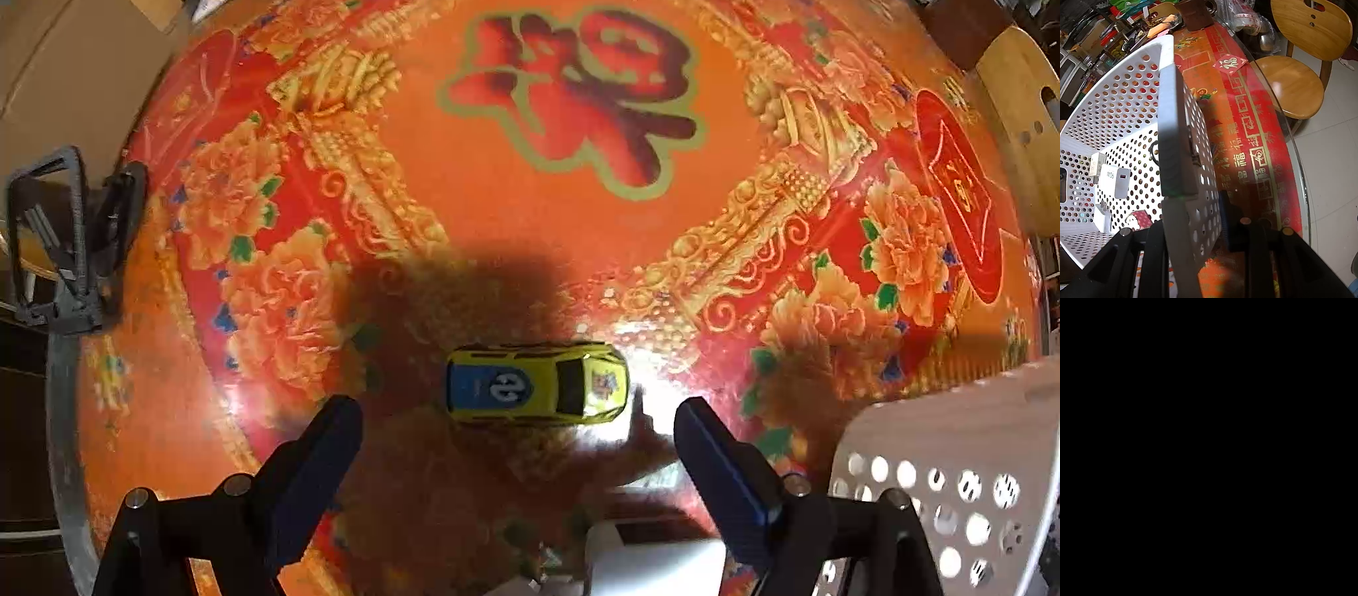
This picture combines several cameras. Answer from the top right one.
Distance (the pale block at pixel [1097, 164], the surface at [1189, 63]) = 29.3 centimeters.
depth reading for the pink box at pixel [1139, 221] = 17.0 centimeters.
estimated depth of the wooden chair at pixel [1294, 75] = 57.5 centimeters.
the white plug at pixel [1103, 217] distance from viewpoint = 18.4 centimeters.
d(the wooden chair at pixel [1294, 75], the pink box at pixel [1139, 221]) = 85.1 centimeters.
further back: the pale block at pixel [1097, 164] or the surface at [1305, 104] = The surface at [1305, 104].
